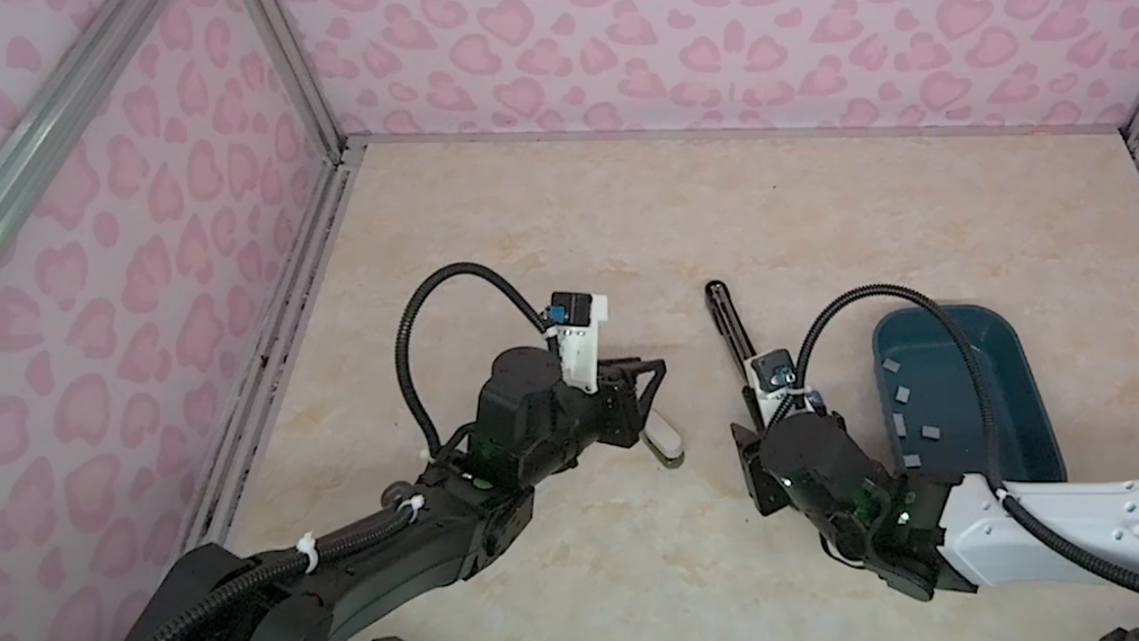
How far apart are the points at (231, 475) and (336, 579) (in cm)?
56.0
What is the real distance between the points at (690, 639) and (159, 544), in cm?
56.9
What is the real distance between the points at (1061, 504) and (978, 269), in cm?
57.0
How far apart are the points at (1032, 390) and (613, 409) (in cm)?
45.9
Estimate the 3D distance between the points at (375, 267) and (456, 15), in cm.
34.6
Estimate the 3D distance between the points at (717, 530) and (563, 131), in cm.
63.2
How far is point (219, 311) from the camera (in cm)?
100.9
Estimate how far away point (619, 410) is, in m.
0.759
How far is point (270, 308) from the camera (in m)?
1.109
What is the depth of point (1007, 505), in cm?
56.2
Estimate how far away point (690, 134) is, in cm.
125.0
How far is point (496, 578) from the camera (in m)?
0.846
